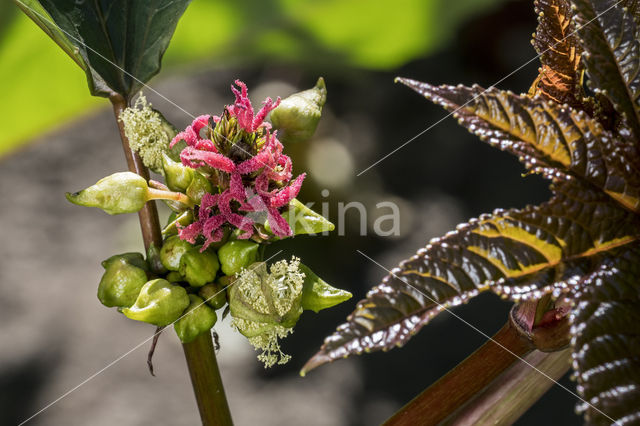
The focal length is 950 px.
Is the red spiky female flower nearer than 0.27 meters to the camera or not?
Answer:
yep
Checking: how far is the green flower bud near [267, 306] from my camera right now?
Answer:
around 0.175 meters
the depth at the spot at [595, 221]?
Answer:
around 0.149 meters
How far apart, point to point, are the red spiky female flower near [239, 170] and the green flower bud near [267, 306]?
Answer:
around 0.026 meters
